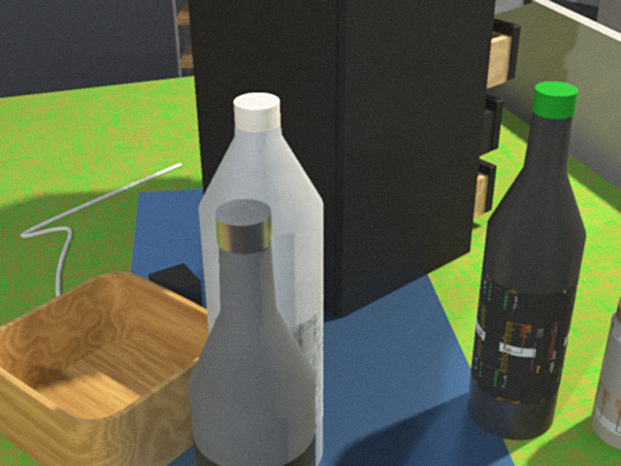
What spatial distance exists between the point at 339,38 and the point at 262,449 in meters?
0.39

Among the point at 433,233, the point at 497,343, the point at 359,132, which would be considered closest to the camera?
the point at 497,343

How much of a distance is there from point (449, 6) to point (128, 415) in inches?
18.55

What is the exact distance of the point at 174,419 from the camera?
692 millimetres

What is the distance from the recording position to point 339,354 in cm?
82.9

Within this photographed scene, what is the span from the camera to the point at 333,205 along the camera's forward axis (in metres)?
0.82

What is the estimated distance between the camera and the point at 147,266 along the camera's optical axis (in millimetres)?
971

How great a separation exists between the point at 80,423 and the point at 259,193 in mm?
228

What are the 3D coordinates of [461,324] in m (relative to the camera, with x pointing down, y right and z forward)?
(0.094, 0.154, 0.871)

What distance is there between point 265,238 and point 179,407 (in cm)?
29.1

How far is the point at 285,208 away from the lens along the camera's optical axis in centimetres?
56.9

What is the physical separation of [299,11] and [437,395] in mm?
369

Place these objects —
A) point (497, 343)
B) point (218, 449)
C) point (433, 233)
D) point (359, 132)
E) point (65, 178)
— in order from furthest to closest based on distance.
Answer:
point (65, 178)
point (433, 233)
point (359, 132)
point (497, 343)
point (218, 449)

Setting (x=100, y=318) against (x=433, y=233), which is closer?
(x=100, y=318)

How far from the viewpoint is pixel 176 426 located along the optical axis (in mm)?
697

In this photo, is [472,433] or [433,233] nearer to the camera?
[472,433]

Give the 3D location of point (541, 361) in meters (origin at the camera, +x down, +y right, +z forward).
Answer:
(0.103, 0.186, 0.685)

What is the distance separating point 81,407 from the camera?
0.76 metres

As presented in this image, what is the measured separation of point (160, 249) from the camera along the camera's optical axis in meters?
1.00

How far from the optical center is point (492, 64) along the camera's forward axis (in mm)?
932

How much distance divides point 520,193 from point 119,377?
0.41 meters

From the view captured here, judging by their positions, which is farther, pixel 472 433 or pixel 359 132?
pixel 359 132

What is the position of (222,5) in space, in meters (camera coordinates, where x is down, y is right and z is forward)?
(-0.228, -0.088, 0.853)
